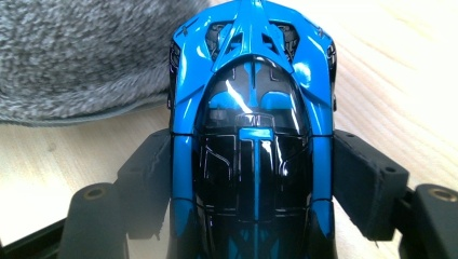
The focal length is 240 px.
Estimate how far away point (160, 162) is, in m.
0.070
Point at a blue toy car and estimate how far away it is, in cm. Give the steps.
Position in the image: (252, 99)
Edge pixels: (171, 129), (333, 129)
Size in the image = 333 - 171 = 162 px
Physical size ≈ 5.6 cm
Depth = focal length * physical size / size in the image = 240 * 5.6 / 162 = 8.3 cm
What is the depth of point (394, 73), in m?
0.160
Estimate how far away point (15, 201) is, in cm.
14.4
